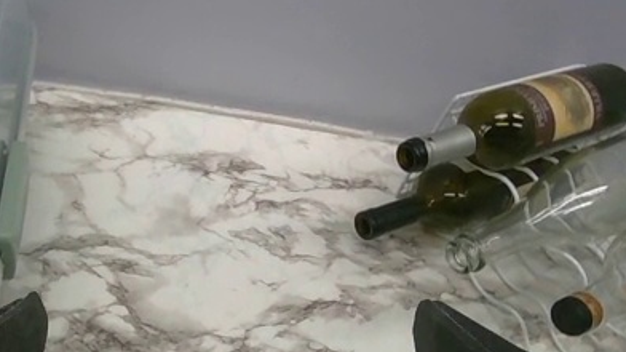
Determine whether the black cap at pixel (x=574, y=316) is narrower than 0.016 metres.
No

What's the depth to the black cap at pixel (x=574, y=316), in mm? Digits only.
453

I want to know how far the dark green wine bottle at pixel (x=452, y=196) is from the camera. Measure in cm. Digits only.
62.2

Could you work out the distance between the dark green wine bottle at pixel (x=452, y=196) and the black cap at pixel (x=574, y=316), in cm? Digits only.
19.8

